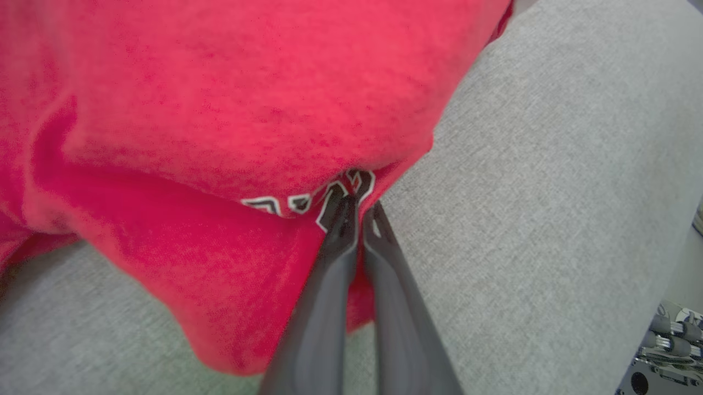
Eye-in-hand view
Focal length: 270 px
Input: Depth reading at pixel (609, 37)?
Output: 19 centimeters
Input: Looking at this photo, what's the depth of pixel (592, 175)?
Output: 14 centimeters
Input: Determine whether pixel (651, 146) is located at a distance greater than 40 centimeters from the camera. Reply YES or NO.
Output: NO
